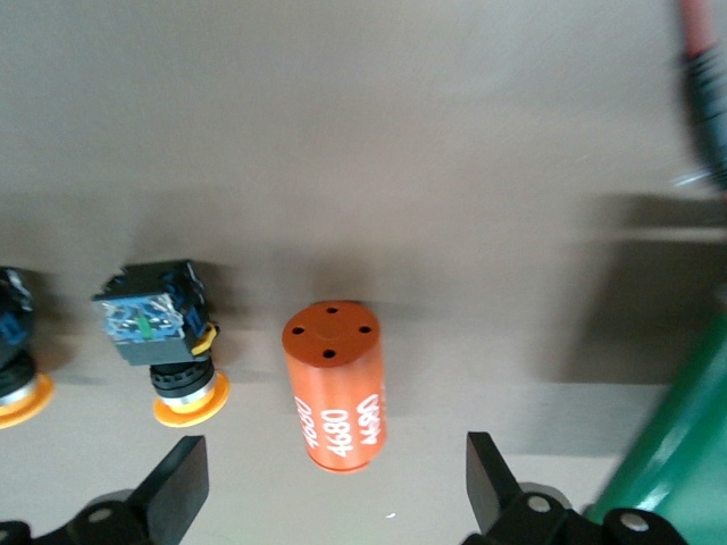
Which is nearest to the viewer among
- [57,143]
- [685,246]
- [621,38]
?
[621,38]

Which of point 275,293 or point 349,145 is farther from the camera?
point 275,293

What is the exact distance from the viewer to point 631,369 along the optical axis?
24.3 centimetres

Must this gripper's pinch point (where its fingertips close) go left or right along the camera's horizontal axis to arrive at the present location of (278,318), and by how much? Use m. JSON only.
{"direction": "left", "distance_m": 0.035}

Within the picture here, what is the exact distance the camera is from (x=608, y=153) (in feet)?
0.576

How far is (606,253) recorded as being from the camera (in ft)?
0.661

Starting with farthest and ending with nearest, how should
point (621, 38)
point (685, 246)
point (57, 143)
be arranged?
1. point (685, 246)
2. point (57, 143)
3. point (621, 38)

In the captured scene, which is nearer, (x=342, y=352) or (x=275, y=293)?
(x=342, y=352)

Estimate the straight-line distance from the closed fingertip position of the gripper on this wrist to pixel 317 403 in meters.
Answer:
0.037

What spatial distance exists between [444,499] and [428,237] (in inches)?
8.76

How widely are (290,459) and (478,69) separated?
257 mm

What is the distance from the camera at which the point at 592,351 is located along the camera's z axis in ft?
0.775

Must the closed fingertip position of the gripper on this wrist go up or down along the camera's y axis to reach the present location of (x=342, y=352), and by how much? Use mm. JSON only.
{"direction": "up", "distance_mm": 29}

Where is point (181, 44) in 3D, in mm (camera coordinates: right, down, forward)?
(-65, -82, 153)

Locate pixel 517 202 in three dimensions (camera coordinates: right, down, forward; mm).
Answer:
(64, -32, 188)

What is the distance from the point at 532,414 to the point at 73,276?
0.263 meters

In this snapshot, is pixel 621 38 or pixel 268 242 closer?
pixel 621 38

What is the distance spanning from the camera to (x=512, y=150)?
6.89 inches

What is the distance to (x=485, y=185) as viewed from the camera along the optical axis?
184 mm

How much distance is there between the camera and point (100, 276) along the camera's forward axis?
0.210 metres

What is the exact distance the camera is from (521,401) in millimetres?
261

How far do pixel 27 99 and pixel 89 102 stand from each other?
0.073 ft

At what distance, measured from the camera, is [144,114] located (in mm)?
166

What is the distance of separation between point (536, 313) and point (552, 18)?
13.2cm

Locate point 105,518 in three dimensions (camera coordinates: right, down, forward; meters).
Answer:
(-0.061, 0.056, 0.101)

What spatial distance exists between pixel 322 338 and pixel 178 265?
2.96 inches

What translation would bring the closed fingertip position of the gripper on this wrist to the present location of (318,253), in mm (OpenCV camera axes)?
(-12, -73, 39)
